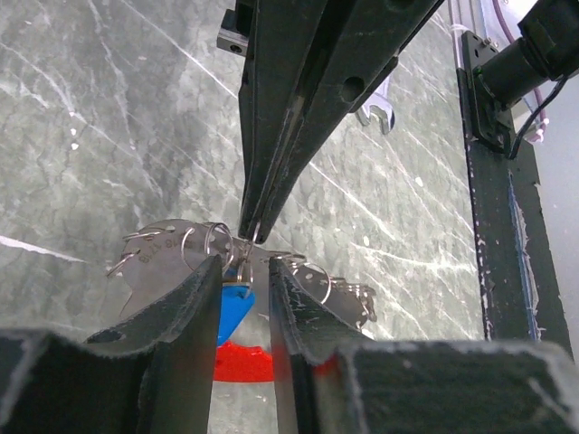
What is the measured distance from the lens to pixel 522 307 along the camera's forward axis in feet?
1.301

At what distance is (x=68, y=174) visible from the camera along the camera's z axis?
226 mm

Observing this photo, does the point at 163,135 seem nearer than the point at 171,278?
No

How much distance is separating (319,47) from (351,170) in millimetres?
222

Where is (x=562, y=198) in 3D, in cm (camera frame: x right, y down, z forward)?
(34.9, -2.4, 52.4)

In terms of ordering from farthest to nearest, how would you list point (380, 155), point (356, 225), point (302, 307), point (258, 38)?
point (380, 155)
point (356, 225)
point (258, 38)
point (302, 307)

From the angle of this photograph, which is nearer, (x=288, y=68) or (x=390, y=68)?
(x=288, y=68)

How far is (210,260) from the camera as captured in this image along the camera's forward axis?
0.439 ft

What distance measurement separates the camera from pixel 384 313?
309 millimetres

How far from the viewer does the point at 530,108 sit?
1.810ft

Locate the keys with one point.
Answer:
(151, 256)

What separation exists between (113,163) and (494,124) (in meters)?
0.446

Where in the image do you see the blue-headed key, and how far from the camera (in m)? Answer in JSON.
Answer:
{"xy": [234, 306], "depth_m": 0.178}

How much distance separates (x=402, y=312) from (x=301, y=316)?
9.84 inches

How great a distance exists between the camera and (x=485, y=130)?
479mm

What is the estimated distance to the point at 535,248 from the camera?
44.4cm

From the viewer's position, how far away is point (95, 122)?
24.7 centimetres

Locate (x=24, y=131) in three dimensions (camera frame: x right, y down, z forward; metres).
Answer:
(-0.159, -0.052, 0.223)

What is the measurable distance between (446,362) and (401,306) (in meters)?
0.302
